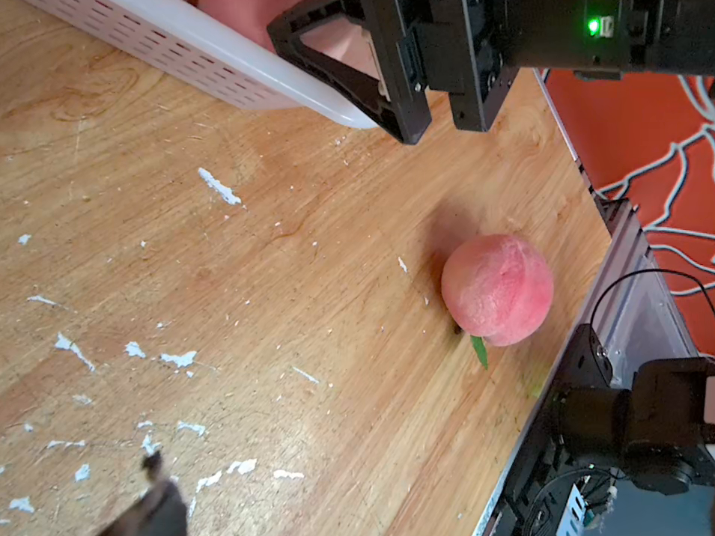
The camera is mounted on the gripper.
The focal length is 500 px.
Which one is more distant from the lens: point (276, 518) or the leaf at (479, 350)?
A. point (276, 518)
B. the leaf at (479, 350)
B
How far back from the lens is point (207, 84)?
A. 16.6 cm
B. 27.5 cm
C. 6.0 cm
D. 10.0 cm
B
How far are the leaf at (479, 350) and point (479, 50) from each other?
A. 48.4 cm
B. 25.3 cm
B
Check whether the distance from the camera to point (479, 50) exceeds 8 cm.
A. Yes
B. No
A
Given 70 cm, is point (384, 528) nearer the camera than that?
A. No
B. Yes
B
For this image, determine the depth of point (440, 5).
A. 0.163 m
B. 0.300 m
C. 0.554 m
A
